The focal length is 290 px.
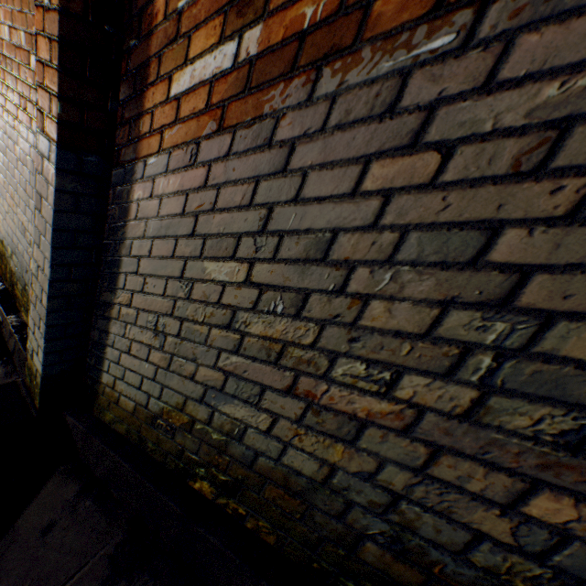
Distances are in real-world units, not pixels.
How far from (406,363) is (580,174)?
0.47 m

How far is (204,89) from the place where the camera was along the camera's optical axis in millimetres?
973

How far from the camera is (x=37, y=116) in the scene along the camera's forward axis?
1.29 meters

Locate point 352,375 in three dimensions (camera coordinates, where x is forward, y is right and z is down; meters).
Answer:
(0.78, 0.16, 0.22)

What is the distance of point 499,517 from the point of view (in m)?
0.62

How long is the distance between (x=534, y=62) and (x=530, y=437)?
0.69m

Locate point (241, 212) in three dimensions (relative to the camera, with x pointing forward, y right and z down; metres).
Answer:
(0.95, -0.17, -0.26)

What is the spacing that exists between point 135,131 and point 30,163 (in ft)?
4.86

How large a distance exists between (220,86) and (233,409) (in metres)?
1.09

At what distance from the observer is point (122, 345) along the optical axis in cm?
154

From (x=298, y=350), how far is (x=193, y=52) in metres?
1.04

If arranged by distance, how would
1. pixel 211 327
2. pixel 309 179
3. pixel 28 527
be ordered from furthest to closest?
pixel 28 527 > pixel 211 327 > pixel 309 179

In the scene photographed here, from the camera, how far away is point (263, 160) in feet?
2.87

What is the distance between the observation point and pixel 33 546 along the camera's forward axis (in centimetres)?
133

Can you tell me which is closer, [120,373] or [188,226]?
[188,226]

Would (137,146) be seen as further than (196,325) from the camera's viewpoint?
Yes

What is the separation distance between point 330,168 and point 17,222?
2918 millimetres

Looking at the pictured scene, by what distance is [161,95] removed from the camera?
1.11 meters

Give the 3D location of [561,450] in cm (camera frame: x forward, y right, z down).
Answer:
(55, 50, 29)

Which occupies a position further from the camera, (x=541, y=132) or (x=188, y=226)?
(x=188, y=226)

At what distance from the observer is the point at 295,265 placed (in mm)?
851

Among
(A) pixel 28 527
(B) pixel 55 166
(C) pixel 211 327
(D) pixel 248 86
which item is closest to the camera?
(D) pixel 248 86

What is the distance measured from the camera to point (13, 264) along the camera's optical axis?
2635 millimetres
